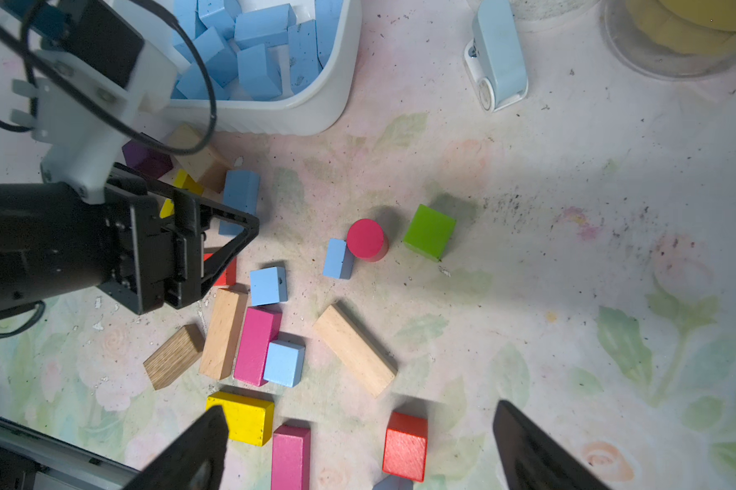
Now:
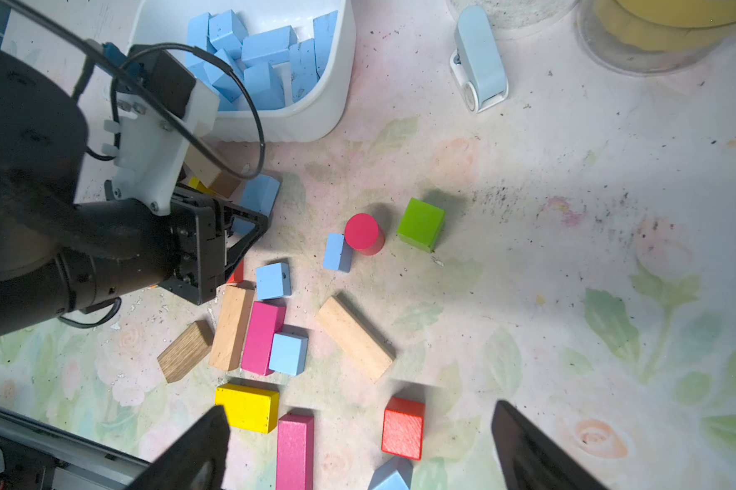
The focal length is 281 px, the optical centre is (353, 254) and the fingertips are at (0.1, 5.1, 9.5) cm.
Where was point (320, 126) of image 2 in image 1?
[321, 119]
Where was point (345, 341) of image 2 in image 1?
[345, 353]
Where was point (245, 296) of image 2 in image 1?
[238, 301]
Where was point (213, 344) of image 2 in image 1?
[203, 350]
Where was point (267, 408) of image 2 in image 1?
[262, 420]
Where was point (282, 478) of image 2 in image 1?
out of view
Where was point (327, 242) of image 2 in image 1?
[327, 247]
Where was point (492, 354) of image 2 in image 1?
[499, 370]
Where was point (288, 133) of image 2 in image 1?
[286, 126]
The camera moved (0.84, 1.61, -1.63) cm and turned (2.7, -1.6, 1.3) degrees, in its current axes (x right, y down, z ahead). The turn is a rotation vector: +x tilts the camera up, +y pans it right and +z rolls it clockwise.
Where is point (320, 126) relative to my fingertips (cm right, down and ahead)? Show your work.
Same point in image 1: (321, 119)
Lens distortion: small
Without the rotation = (321, 119) rotated by (-2.7, 1.6, -1.3) degrees = (327, 136)
Disparity in y = 136 − 126 = 10 px
Pixels from centre = 136 − 254 = -118 px
Depth = (focal length × move down − pixels from centre × move ahead) / disparity = (281 × 1.61 − (-118) × (-1.63)) / 10 = (452.41 − 192.34) / 10 = 260.07 / 10 = 26.0 cm
Right of the camera ≈ -3.1 cm
Down from the camera ≈ -11.1 cm
Offset = (right, down, depth) − fingertips = (-3.1, -11.1, 26.0) − (0.1, 5.1, 9.5) = (-3.2, -16.2, 16.5) cm
If I closed now, would that point be between the fingertips? no
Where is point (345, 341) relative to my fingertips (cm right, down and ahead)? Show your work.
Same point in image 1: (345, 353)
Lens distortion: small
Without the rotation = (345, 353) rotated by (-2.7, 1.6, -1.3) degrees = (355, 368)
Disparity in y = 368 − 341 = 27 px
Pixels from centre = 368 − 254 = 114 px
Depth = (focal length × move down − pixels from centre × move ahead) / disparity = (281 × 1.61 − 114 × (-1.63)) / 27 = (452.41 − (-185.82)) / 27 = 638.23 / 27 = 23.6 cm
Right of the camera ≈ -0.7 cm
Down from the camera ≈ 6.9 cm
Offset = (right, down, depth) − fingertips = (-0.7, 6.9, 23.6) − (0.1, 5.1, 9.5) = (-0.8, 1.8, 14.1) cm
If I closed now, would that point be between the fingertips? no
